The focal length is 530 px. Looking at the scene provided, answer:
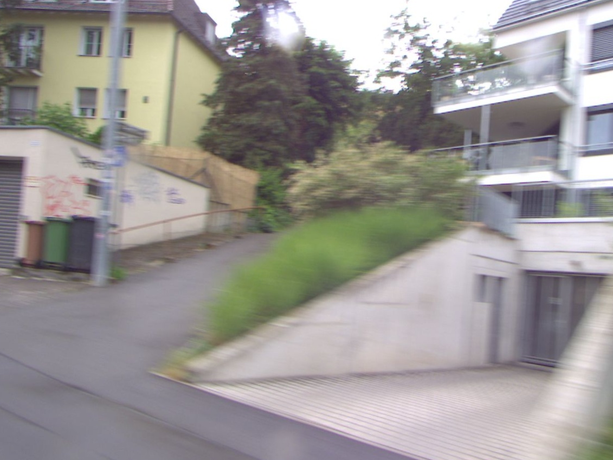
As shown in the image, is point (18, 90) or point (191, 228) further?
point (18, 90)

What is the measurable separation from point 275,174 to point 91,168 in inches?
311

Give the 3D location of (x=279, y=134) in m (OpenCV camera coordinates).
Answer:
(-0.97, -3.66, 22.28)

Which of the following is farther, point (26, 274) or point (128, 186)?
point (128, 186)

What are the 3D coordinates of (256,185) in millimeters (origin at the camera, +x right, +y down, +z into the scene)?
(-1762, -1556, 20404)

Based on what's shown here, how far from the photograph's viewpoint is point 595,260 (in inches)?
461

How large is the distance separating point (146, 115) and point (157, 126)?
724mm

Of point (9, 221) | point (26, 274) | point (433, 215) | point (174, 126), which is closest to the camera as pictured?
point (433, 215)

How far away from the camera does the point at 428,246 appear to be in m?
9.77

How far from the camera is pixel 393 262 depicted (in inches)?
370

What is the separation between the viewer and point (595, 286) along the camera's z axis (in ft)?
38.8

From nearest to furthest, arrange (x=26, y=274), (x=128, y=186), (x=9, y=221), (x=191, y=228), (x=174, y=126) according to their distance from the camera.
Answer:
(x=26, y=274) → (x=9, y=221) → (x=128, y=186) → (x=191, y=228) → (x=174, y=126)

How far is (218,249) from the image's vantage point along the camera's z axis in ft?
49.7

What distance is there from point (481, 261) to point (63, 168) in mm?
9361

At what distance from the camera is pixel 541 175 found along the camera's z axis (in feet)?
56.4

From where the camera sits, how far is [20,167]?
42.3 ft

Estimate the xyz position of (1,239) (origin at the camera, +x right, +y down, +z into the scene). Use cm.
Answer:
(-651, 25, 1286)

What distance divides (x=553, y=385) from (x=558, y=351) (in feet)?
10.8

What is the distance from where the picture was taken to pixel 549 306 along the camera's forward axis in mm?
12648

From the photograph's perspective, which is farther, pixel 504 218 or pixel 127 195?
pixel 127 195

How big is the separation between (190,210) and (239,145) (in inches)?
207

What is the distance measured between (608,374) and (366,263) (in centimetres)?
407

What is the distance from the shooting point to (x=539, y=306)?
12.9 metres
